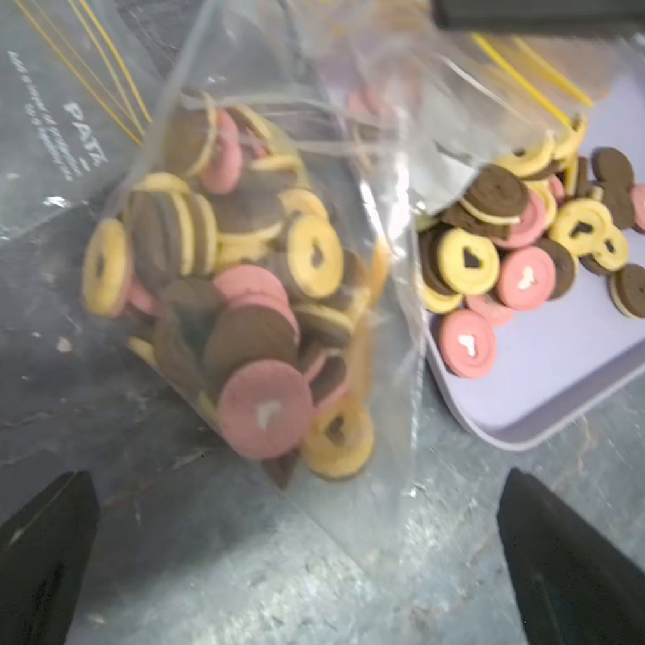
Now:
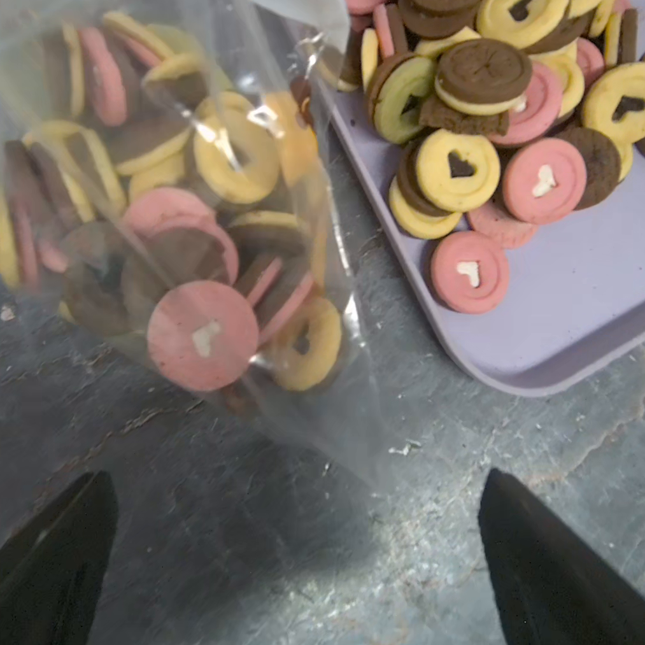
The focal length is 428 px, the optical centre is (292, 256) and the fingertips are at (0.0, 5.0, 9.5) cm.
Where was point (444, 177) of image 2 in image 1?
[459, 267]
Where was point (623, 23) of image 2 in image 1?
[579, 167]
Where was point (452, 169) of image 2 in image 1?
[465, 261]
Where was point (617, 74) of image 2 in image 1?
[576, 205]
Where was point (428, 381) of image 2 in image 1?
[431, 432]
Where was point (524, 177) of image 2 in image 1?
[513, 273]
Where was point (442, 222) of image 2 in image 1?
[449, 300]
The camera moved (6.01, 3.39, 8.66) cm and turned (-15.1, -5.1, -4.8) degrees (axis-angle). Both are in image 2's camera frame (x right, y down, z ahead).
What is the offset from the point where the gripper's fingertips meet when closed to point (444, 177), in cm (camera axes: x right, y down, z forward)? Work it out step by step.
In image 1: (459, 267)
Lens distortion: small, but non-square pixels can throw off triangulation
Depth ≈ 15.4 cm
Right of the camera ≈ 5.5 cm
Down from the camera ≈ -2.6 cm
From the fingertips = (right, down, depth) - fingertips = (5.5, -2.6, 15.4) - (0.0, 5.0, 9.5) = (5.5, -7.6, 5.9) cm
Between the fingers? no
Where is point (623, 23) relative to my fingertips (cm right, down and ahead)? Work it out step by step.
In image 1: (579, 167)
Lens distortion: small, but non-square pixels can throw off triangulation
Depth ≈ 17.3 cm
Right of the camera ≈ 13.4 cm
Down from the camera ≈ -8.8 cm
From the fingertips = (right, down, depth) - fingertips = (13.4, -8.8, 17.3) - (0.0, 5.0, 9.5) = (13.4, -13.8, 7.8) cm
Between the fingers? no
